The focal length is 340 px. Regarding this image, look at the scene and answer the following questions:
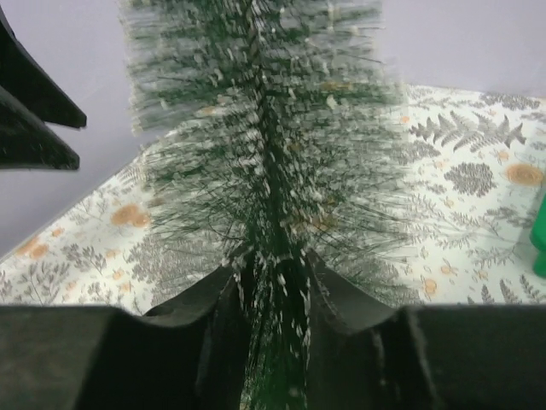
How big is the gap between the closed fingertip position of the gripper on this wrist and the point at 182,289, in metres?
0.289

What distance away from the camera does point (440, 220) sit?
387 millimetres

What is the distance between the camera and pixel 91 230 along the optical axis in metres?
0.525

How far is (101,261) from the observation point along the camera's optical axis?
470 millimetres

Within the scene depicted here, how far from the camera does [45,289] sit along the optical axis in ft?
1.495

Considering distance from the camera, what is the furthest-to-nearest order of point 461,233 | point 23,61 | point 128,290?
point 128,290 → point 461,233 → point 23,61

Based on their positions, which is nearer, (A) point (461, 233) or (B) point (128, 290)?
(A) point (461, 233)

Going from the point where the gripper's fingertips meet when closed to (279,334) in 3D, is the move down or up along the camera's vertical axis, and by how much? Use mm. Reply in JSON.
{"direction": "down", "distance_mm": 30}

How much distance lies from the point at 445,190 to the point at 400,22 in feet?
1.018

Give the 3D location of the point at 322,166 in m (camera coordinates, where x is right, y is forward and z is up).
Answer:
(0.020, 0.147, 0.018)

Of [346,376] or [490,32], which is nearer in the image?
[346,376]

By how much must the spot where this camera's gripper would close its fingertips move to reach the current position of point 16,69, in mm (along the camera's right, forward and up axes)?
(-207, 117, 131)

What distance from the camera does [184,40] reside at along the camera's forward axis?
0.428 feet

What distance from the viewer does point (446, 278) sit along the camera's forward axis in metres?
0.338

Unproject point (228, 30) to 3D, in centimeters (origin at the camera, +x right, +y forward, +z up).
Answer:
(-1.9, 13.1, 7.0)

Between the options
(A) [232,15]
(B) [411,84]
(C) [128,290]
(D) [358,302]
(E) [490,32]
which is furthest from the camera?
(B) [411,84]

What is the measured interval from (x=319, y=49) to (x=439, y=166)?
0.369 metres

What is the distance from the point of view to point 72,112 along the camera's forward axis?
29.6 cm

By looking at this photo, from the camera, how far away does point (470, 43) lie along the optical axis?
0.506 meters

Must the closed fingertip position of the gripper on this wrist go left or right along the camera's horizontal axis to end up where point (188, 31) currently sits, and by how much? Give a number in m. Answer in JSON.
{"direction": "left", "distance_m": 0.032}

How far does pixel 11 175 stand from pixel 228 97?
612 mm

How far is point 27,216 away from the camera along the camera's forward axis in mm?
604

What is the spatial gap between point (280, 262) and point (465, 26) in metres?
0.541

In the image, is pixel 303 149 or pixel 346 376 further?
pixel 303 149

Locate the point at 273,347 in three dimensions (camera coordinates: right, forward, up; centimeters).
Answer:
(-0.1, 13.2, -5.5)

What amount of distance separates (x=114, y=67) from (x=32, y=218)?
1.067 ft

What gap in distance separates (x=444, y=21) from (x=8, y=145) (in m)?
0.574
